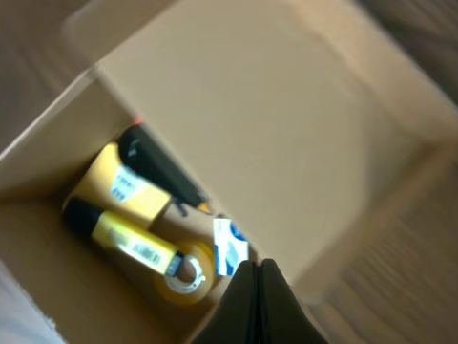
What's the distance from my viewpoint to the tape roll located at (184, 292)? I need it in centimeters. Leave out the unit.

27.7

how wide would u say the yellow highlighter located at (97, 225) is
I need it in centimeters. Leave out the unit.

2.7

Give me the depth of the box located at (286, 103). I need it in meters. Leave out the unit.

0.204

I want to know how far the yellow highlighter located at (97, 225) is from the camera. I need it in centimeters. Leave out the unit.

28.5

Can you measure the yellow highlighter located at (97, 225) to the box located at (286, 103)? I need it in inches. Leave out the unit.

8.2

